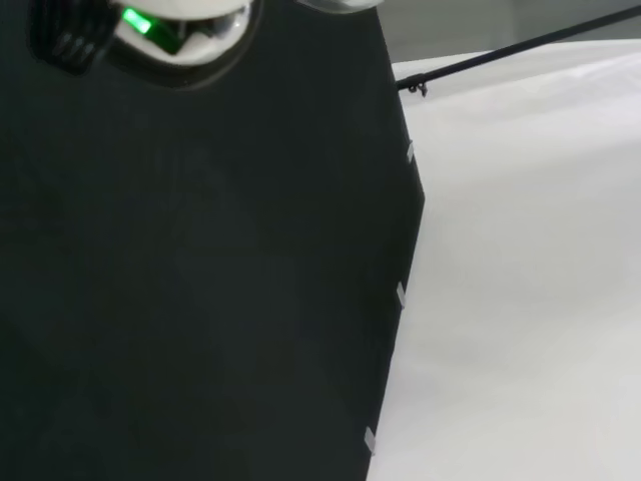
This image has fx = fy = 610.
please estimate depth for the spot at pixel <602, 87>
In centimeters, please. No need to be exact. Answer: 115 cm.
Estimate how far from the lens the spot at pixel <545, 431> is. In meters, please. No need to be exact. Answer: 0.77 m.
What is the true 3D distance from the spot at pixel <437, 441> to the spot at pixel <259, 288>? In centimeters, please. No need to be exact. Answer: 39 cm.
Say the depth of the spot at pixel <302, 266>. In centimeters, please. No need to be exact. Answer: 65 cm.
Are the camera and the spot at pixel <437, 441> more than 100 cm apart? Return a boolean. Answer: False
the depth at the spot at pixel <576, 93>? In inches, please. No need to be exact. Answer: 46 in.
